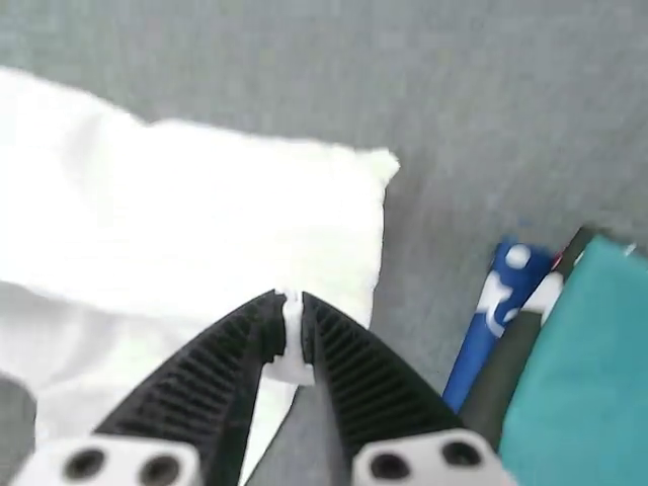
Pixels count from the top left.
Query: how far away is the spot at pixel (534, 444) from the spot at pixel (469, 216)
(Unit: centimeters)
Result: 12.4 cm
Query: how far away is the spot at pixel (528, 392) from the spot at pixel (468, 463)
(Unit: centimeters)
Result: 15.5 cm
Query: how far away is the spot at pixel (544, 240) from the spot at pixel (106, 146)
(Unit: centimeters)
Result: 25.0 cm
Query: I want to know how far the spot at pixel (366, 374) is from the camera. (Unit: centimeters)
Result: 9.7 cm
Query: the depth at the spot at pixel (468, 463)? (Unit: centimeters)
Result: 7.6 cm
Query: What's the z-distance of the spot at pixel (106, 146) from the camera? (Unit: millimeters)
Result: 236 mm
